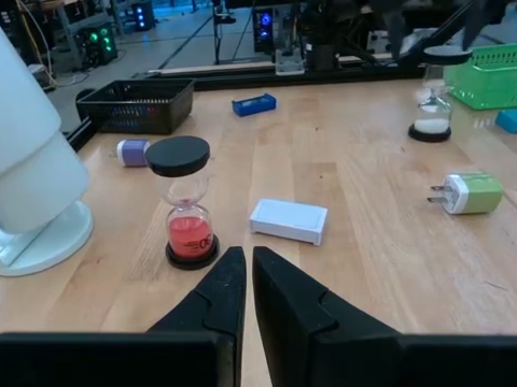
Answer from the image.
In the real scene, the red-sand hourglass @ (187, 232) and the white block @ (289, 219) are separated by 0.09 metres, point to point.
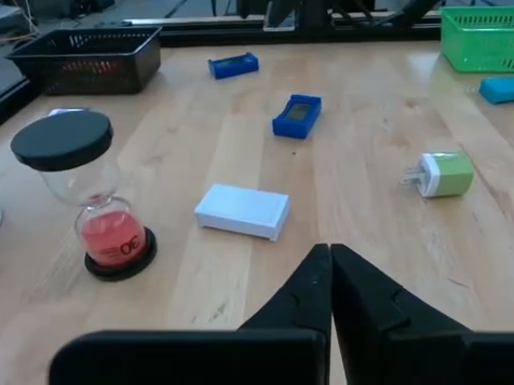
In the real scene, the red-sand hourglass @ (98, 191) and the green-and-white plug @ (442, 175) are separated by 0.23 metres, point to point.
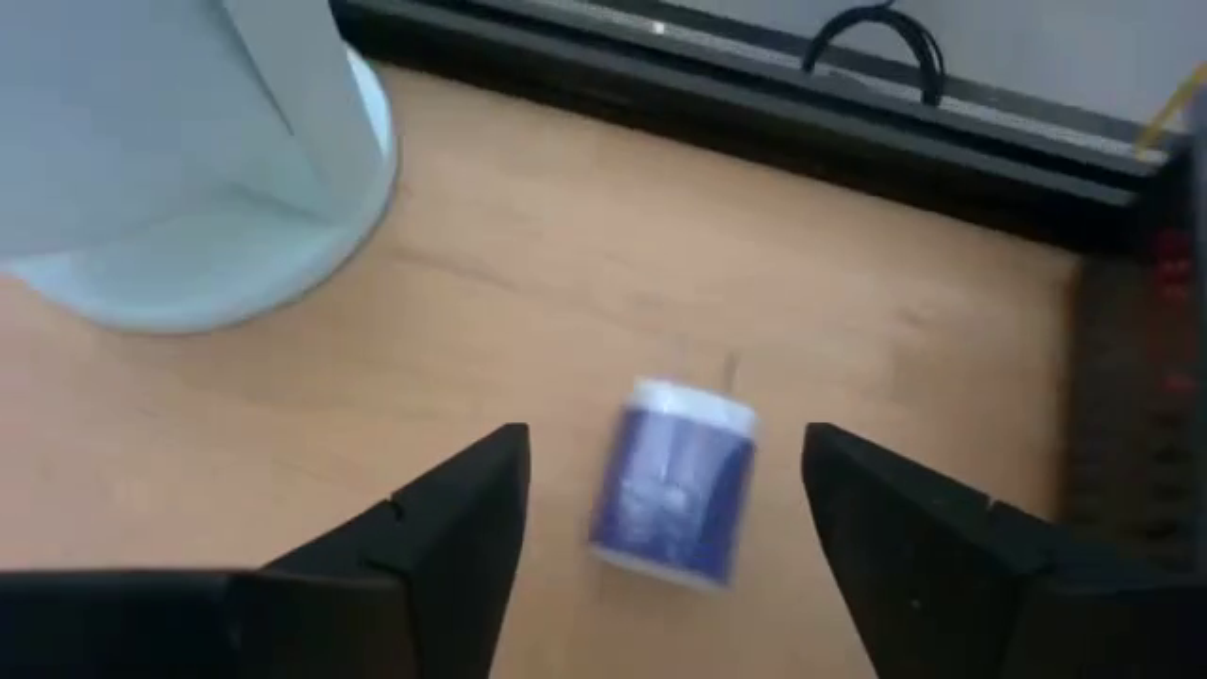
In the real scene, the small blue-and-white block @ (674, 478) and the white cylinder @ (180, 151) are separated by 0.11 metres, point to point.
